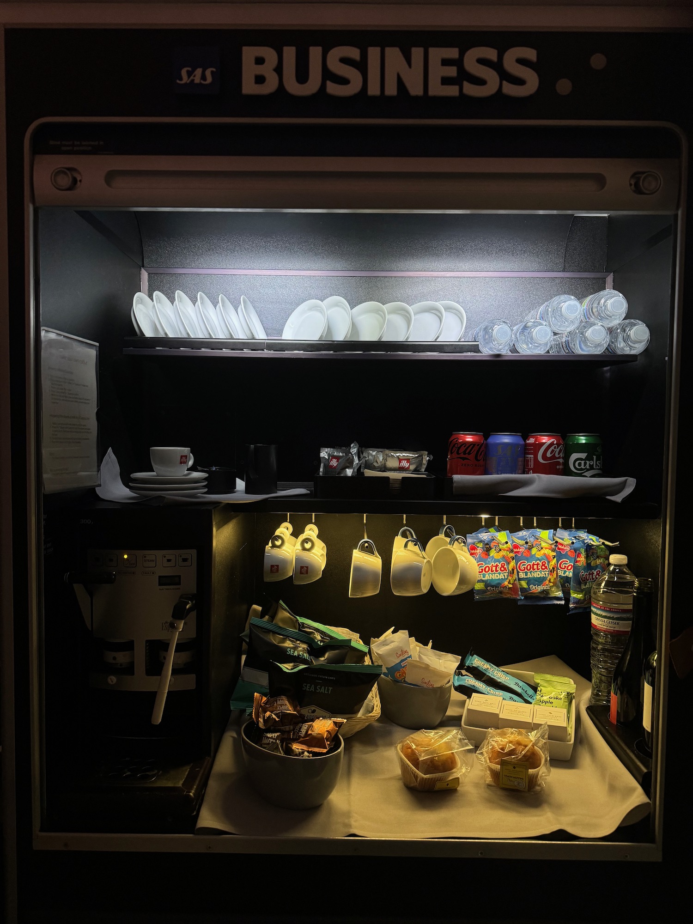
the plastic water bottle at (x=610, y=623) est. width (mm) ... 67
the white serving tray at (x=553, y=745) est. width (mm) ... 189
physically larger of the plastic water bottle at (x=610, y=623), the grey bowl at (x=291, y=774) ... plastic water bottle
the folded cloth napkin at (x=129, y=497) max extent (mm) ... 351
